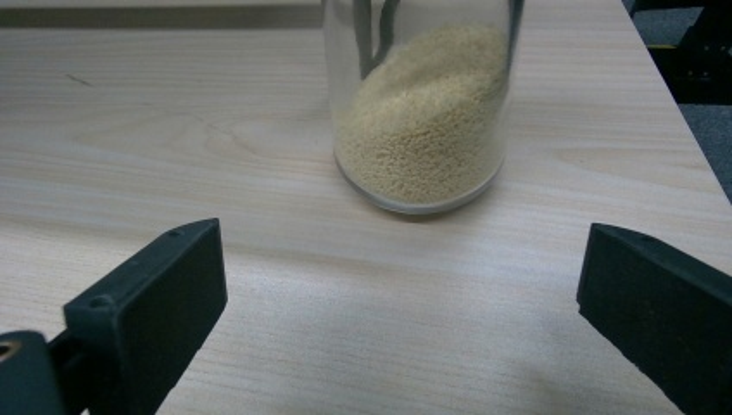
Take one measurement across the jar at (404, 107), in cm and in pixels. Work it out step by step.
True span ≈ 8.8 cm
Edge pixels: (330, 107), (504, 107)
Span in the image = 504 − 330 = 174 px
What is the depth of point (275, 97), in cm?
30.1
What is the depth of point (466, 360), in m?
0.163
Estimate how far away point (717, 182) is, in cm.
21.2
